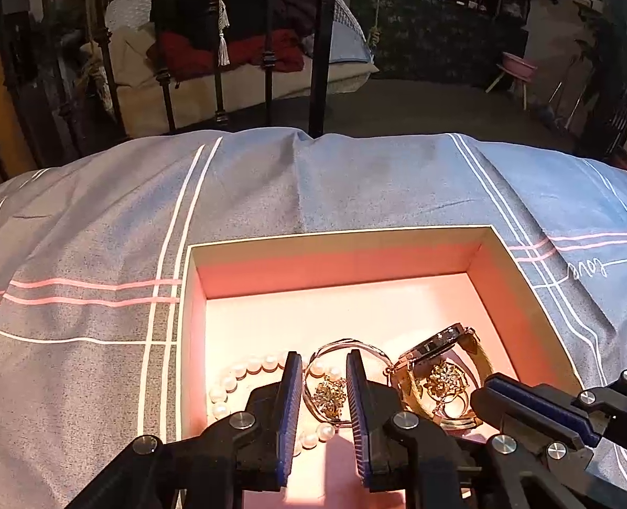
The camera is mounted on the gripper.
(1) Nearer to camera: the spot at pixel (580, 264), or the spot at pixel (170, 423)?
Solution: spot at pixel (170, 423)
(2) what is distance of the spot at pixel (503, 101) to the camera
Report lengths in millimeters.
Solution: 2209
(3) Estimate the camera's range to the spot at pixel (186, 194). Report lengths in millimeters.
Solution: 262
(4) Compute the norm of the vector from the spot at pixel (362, 202) to the spot at pixel (186, 194). Report lengths in millimeters.
Solution: 153
(5) distance from camera to the spot at pixel (80, 236) in millimeters?
Solution: 206
